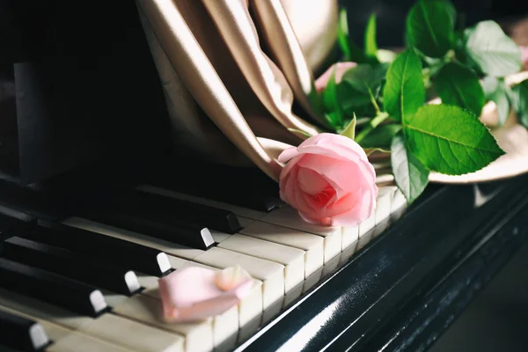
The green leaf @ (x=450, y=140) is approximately 4.3cm in width.
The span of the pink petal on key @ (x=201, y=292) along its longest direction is 4.7cm.
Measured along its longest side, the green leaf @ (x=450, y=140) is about 6.4cm.
